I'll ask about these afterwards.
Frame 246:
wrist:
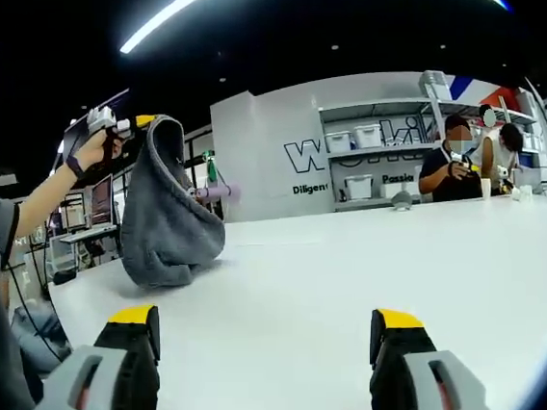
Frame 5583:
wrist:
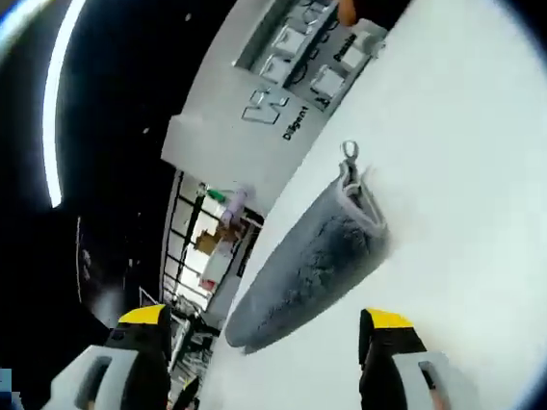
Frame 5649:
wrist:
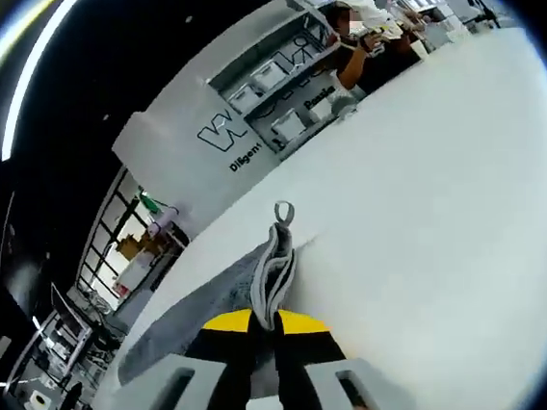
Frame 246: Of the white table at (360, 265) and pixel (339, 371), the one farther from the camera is the white table at (360, 265).
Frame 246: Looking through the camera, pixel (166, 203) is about 1 ft away.
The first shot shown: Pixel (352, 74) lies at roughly 8 ft from the camera.
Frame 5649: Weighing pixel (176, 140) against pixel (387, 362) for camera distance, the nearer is pixel (387, 362).
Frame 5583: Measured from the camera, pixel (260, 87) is 8 ft away.
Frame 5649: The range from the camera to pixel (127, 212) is 11 ft.
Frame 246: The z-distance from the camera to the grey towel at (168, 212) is 1 ft.
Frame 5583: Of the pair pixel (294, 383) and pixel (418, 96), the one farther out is pixel (418, 96).
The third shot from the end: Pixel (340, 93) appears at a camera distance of 9 ft.
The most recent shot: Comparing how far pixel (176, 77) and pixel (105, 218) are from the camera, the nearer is pixel (176, 77).
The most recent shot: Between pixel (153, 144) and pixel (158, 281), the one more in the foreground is pixel (158, 281).
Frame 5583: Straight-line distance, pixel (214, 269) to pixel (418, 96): 8 ft.
